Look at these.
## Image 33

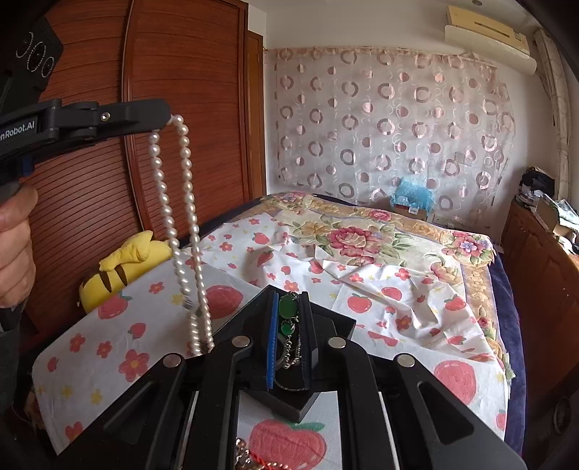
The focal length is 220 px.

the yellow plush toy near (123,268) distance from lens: 55cm.
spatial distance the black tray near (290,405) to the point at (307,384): 13cm.
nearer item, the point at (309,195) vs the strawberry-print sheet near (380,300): The strawberry-print sheet near (380,300).
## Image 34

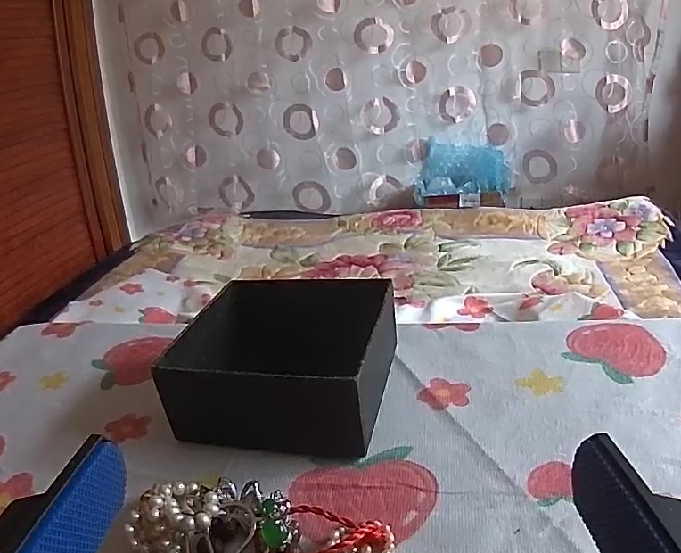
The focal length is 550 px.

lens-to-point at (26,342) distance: 49cm.
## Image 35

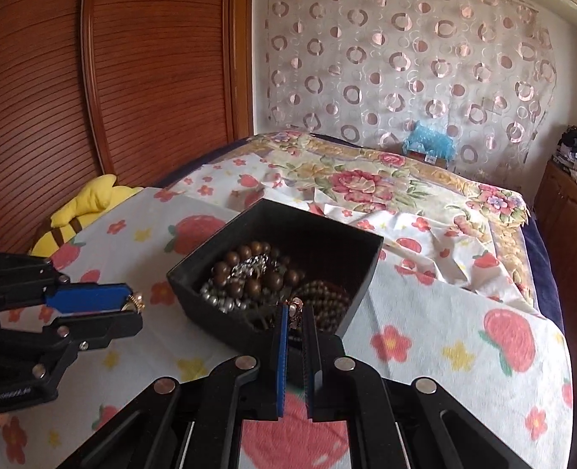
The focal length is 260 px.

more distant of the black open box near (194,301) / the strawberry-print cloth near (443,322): The strawberry-print cloth.
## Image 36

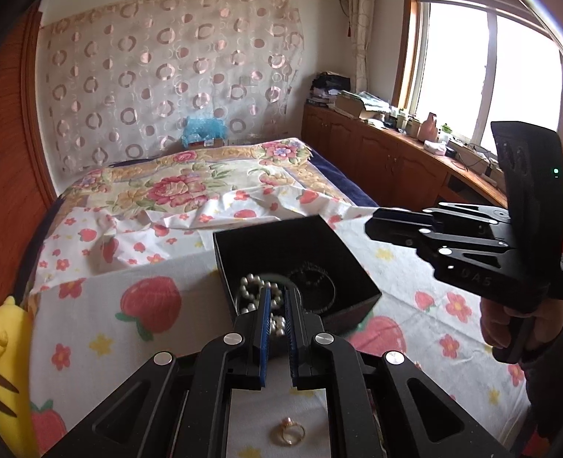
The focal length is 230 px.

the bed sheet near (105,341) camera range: 16cm.
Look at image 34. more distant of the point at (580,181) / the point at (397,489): The point at (580,181).
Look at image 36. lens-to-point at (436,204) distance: 112cm.
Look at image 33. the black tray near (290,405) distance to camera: 16cm.
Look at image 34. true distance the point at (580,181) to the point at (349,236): 114cm.
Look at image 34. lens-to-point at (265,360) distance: 42cm.
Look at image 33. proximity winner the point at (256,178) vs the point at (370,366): The point at (370,366).
